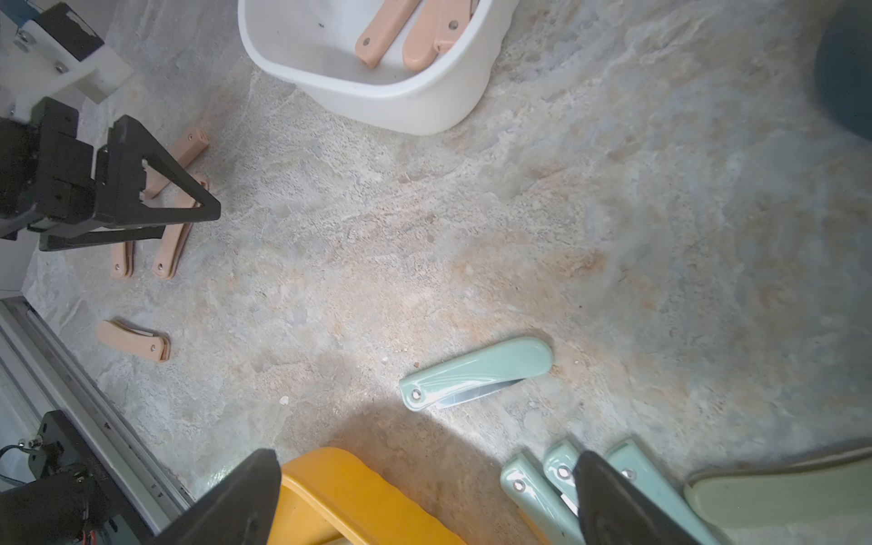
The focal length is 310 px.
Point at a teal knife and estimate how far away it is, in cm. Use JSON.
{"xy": [473, 375], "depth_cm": 19.3}
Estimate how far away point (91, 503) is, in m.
0.301
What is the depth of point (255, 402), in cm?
26.3
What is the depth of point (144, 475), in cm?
30.5
